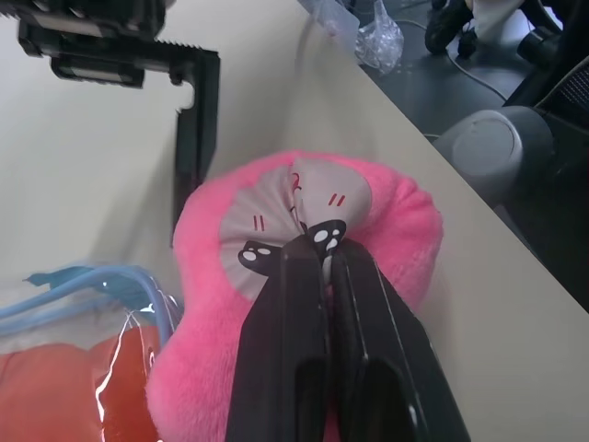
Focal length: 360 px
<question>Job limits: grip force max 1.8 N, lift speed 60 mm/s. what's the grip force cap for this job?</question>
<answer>1.8 N</answer>
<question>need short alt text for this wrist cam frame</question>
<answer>Gripper fingers at a pink plush toy</answer>
<question>The spot at (198, 168) vs the spot at (115, 19), which is nearer the lens?</question>
<answer>spot at (115, 19)</answer>
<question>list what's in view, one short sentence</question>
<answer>A pink plush with a pale face, dark gripper fingers, a black bracket-like part, a clear bag with red contents and a blue strap, a white table, and a grey rounded object and clear plastic off to the side.</answer>
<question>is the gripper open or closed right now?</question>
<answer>Closed, or nearly so</answer>
